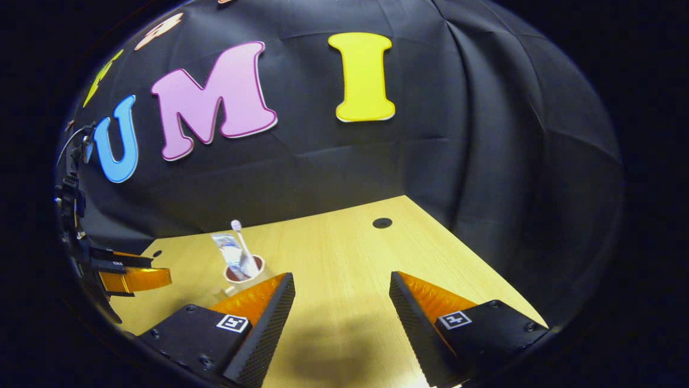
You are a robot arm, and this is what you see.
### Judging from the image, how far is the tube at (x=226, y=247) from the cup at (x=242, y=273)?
about 0.060 m

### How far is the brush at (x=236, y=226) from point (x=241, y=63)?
about 0.451 m

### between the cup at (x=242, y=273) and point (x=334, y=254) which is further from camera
point (x=334, y=254)

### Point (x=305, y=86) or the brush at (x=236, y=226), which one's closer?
the brush at (x=236, y=226)

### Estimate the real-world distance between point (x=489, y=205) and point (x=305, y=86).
about 0.677 m

